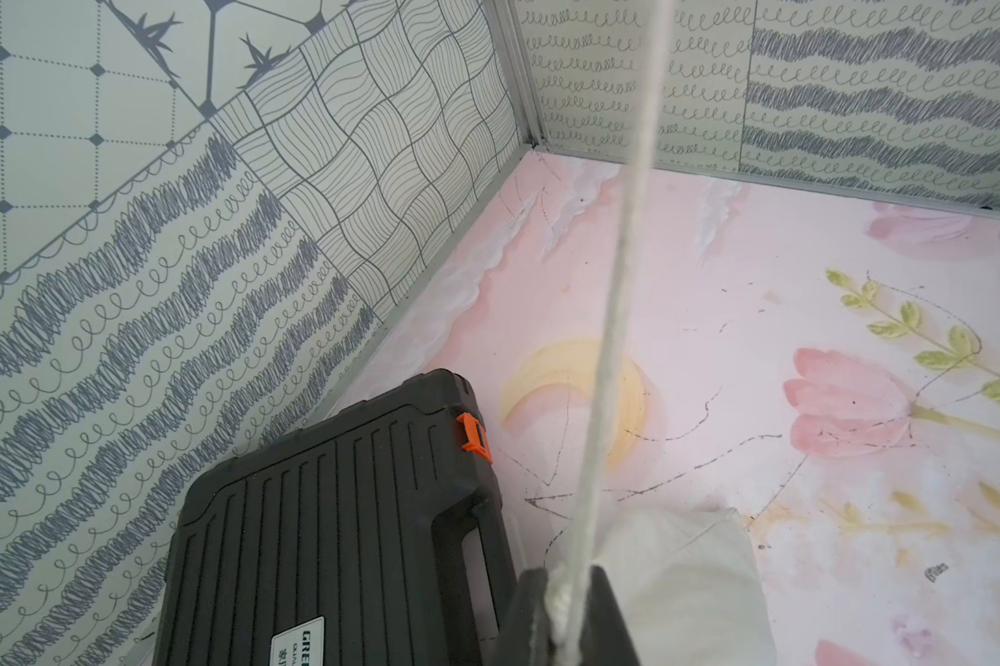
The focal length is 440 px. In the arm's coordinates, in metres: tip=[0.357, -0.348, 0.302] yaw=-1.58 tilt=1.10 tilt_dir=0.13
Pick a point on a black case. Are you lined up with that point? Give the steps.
Black case: pixel (325, 524)
Where the gripper would land, going straight down: (666, 650)
Gap right in the picture ≈ -0.254 m
Gap up in the picture ≈ 0.079 m
Picture right, in the arm's axes = (cos(yaw), sin(yaw)) = (cos(-1.58), sin(-1.58)) = (-0.009, -1.000)
Picture up, in the arm's axes = (-sin(yaw), cos(yaw)) = (1.000, -0.009)
Move = gap right × picture right + gap up × picture up = -0.254 × (-0.009, -1.000) + 0.079 × (1.000, -0.009) = (0.081, 0.253) m
Goal = tip + move = (0.357, -0.348) + (0.081, 0.253) = (0.438, -0.095) m
Length of the move = √(0.081² + 0.253²) = 0.266 m
Lined up (within 0.02 m)? 0.266 ≥ 0.02, so no
